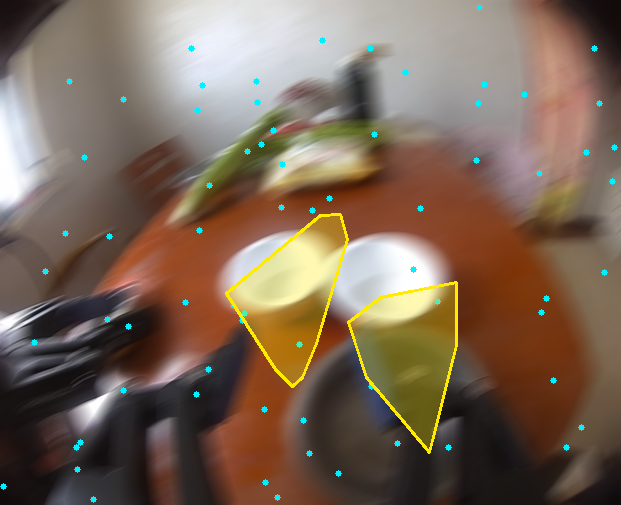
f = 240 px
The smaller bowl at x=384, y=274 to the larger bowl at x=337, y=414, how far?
Around 0.160 m.

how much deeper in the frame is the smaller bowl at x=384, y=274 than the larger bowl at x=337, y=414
Around 0.096 m.

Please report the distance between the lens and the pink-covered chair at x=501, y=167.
Around 0.850 m.

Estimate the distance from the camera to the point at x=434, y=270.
Around 0.203 m.

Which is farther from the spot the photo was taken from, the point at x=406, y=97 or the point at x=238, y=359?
The point at x=406, y=97.

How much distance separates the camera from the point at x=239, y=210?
Around 0.469 m.

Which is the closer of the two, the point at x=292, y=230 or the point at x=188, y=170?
The point at x=292, y=230.

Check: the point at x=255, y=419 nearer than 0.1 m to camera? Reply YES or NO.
NO.

